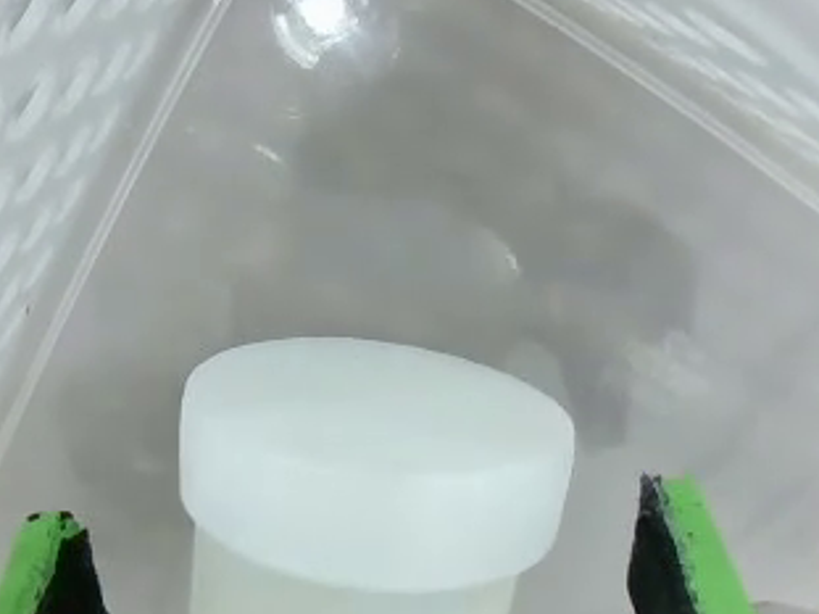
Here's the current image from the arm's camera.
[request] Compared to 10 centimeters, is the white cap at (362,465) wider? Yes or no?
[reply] no
